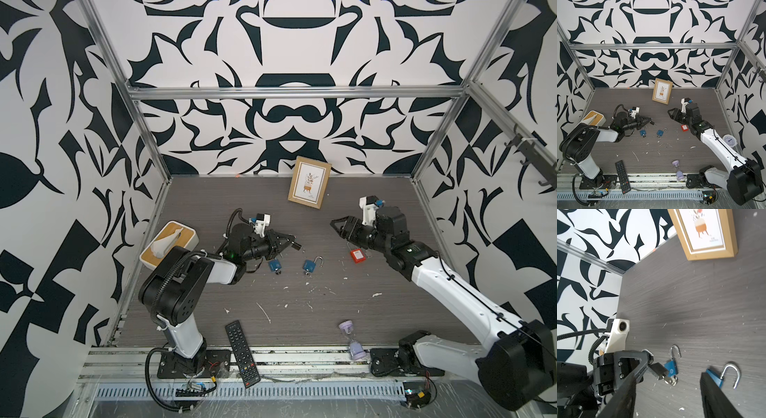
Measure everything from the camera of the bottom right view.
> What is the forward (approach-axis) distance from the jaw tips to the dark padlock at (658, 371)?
0.088 m
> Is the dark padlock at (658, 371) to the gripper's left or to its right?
left
